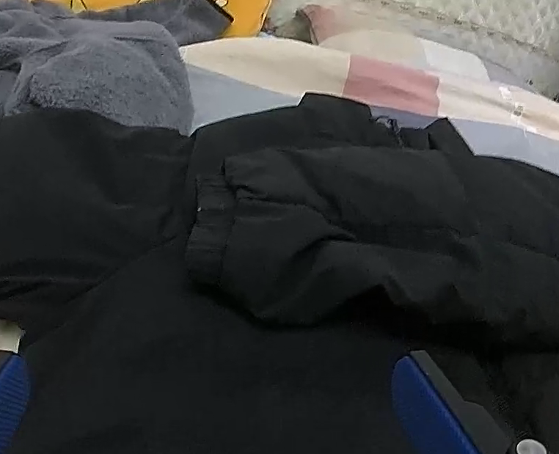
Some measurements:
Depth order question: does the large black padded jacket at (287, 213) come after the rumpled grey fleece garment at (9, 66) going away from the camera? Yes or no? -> no
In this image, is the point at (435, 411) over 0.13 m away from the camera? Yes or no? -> no
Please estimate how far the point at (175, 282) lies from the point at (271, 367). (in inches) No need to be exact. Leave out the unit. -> 3
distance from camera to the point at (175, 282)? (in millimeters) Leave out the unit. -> 262
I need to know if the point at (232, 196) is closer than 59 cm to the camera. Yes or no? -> yes
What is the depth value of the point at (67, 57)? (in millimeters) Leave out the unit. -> 419
